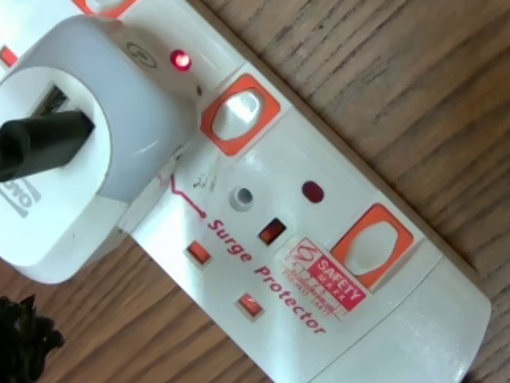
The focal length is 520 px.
Input: Move the jaws to point at the small red light at 179,60: how far each way?
A) 3.3 centimetres to the left / 3.0 centimetres up
B) 3.3 centimetres to the left / 3.0 centimetres down
C) 3.3 centimetres to the right / 3.0 centimetres down
D) 3.3 centimetres to the right / 3.0 centimetres up
Output: A
Input: Move the jaws to point at the white adapter at 68,168: how far each way?
A) 5.4 centimetres to the right / 1.3 centimetres up
B) 5.4 centimetres to the left / 1.3 centimetres up
Output: B
Input: The white adapter at 68,168: how far in front of the fingers, along the direction the hand points?
A) 2.1 centimetres
B) 3.8 centimetres
Output: B
Input: how far ahead along the gripper direction is the small red light at 179,60
A) 7.5 centimetres
B) 3.8 centimetres
C) 14.9 centimetres
D) 1.9 centimetres
Output: A
Input: Say whether the socket at 312,261 is less than 10 centimetres from the pincer tips.
A) No
B) Yes
Output: B
